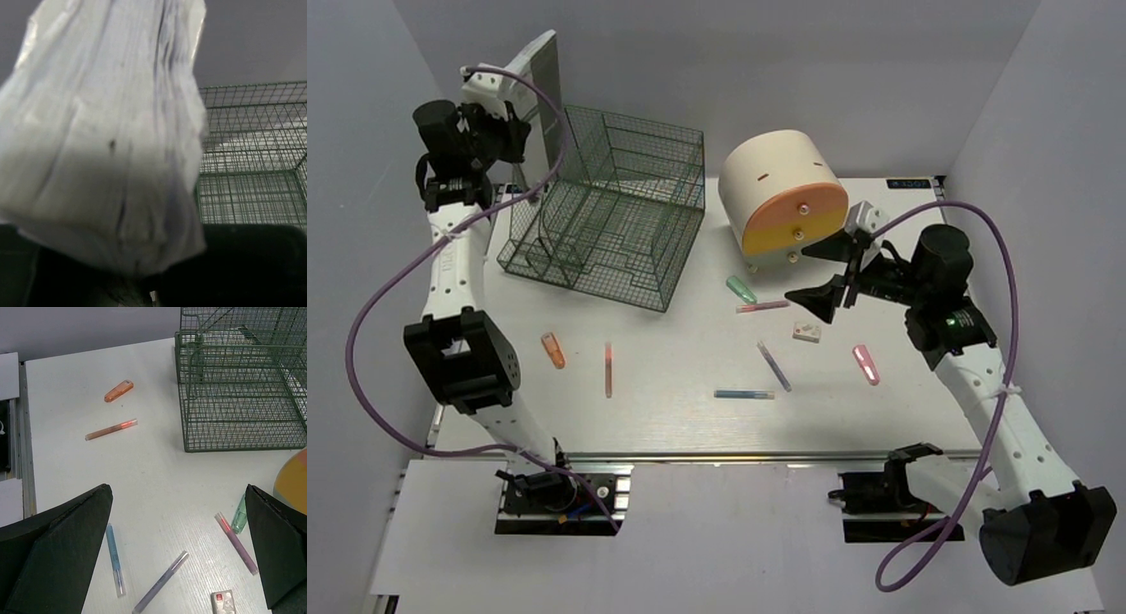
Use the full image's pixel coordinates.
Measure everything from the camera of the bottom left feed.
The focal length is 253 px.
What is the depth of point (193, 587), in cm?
39.9
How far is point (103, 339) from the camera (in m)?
0.756
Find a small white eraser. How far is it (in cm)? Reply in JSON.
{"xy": [222, 602], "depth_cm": 37.8}
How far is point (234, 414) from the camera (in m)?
0.624
